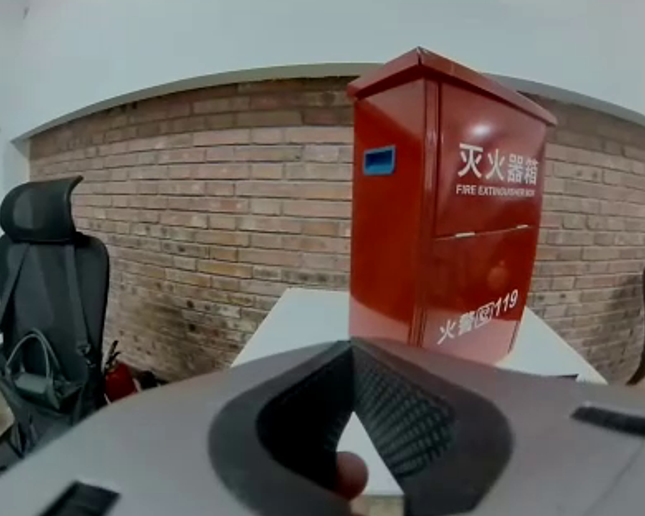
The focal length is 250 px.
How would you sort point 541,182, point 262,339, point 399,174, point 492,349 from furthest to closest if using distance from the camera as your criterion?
1. point 262,339
2. point 492,349
3. point 541,182
4. point 399,174

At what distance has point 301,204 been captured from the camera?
799mm

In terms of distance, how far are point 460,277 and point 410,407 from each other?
297 mm

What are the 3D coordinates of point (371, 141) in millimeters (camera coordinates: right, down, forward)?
(72, -174, 342)

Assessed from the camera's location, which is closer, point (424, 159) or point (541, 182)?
point (424, 159)

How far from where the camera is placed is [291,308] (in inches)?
29.53

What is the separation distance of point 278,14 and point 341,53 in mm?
233

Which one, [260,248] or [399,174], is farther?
[260,248]

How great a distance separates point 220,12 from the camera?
0.520 m

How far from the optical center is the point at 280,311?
2.401 feet

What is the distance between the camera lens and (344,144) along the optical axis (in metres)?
0.714

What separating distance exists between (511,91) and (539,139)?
0.428 ft

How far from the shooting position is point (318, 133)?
0.718m

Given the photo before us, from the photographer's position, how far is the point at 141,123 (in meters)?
0.825

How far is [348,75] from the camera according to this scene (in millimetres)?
591

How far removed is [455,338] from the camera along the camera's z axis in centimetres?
35.9

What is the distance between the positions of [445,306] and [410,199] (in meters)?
0.163

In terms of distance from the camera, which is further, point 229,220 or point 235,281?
point 235,281

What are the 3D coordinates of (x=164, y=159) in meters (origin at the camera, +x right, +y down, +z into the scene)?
(-0.623, -0.360, 0.850)

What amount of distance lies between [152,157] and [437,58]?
1.055 meters

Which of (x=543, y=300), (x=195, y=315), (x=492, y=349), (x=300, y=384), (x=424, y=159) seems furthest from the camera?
(x=195, y=315)

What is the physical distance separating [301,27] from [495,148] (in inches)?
23.74

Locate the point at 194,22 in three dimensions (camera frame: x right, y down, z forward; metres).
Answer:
(-0.433, -0.717, 0.541)
